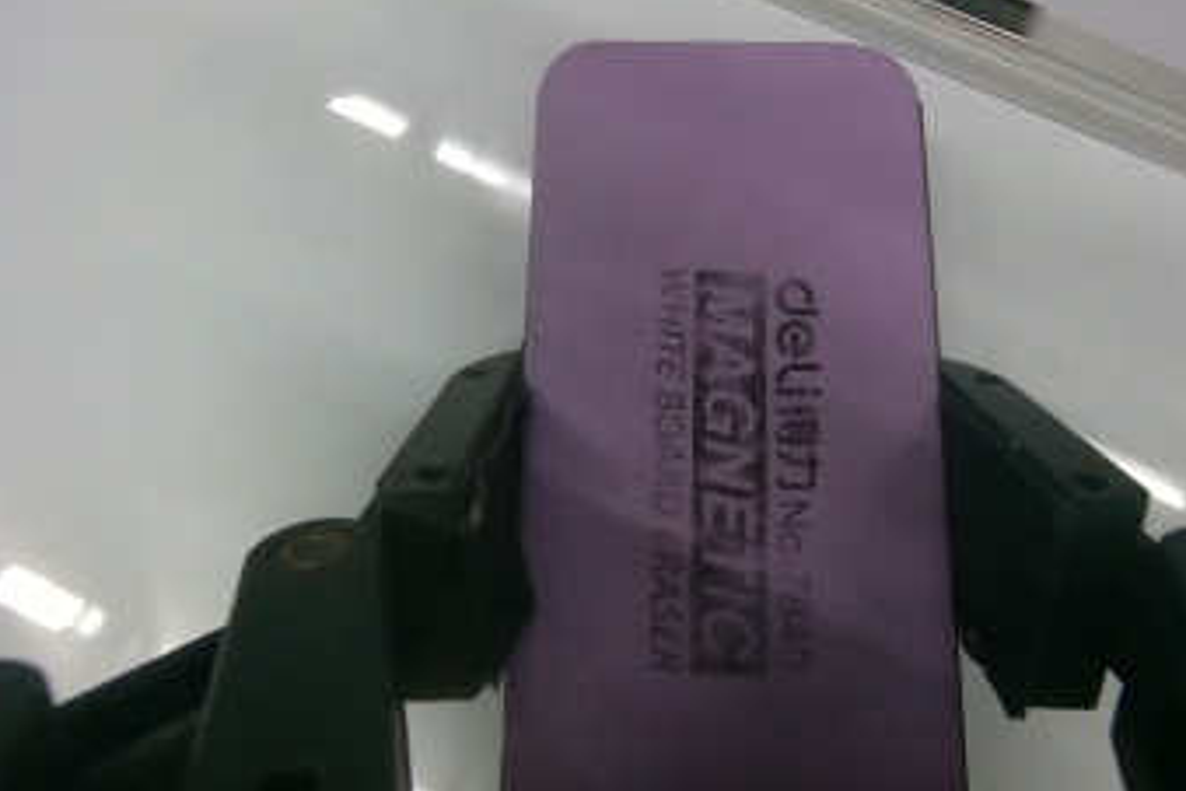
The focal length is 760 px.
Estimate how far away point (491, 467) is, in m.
0.076
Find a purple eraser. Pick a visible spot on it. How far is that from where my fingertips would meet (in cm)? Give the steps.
Where the fingertips would meet: pixel (706, 418), depth ~ 11.2 cm
Purple eraser: pixel (732, 663), depth ~ 7.8 cm
Ahead = object depth - fingertip depth = 7.8 - 11.2 = -3.4 cm
Right of the fingertips ~ 0.0 cm
Down from the fingertips ~ 2.3 cm
Distance = sqrt(ahead**2 + right**2 + down**2) = sqrt((-3.4)**2 + 0.0**2 + 2.3**2) = 4.1 cm
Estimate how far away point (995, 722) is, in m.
0.113
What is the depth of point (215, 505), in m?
0.115
